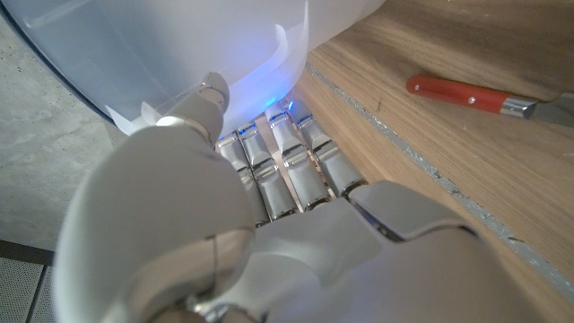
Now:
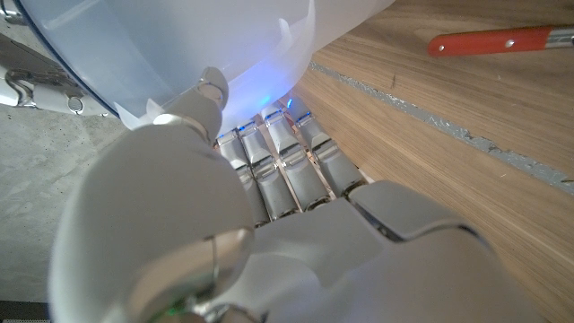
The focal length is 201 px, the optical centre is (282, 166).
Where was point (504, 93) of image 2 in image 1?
[468, 144]
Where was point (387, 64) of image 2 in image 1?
[374, 87]
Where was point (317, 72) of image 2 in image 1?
[316, 78]
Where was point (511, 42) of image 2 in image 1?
[473, 99]
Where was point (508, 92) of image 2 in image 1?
[472, 144]
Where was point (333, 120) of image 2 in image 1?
[327, 127]
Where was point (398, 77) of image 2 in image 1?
[383, 103]
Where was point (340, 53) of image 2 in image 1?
[336, 65]
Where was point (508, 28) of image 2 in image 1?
[474, 84]
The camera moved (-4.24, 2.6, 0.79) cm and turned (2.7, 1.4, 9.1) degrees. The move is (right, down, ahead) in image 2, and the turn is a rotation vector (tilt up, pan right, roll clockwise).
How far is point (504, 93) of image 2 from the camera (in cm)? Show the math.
Same point in image 1: (468, 144)
Lens distortion: small, but non-square pixels can throw off triangulation
Depth ≈ 19.6 cm
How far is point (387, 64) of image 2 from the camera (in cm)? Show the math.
Same point in image 1: (374, 87)
Lens distortion: small, but non-square pixels can throw off triangulation
Depth ≈ 29.0 cm
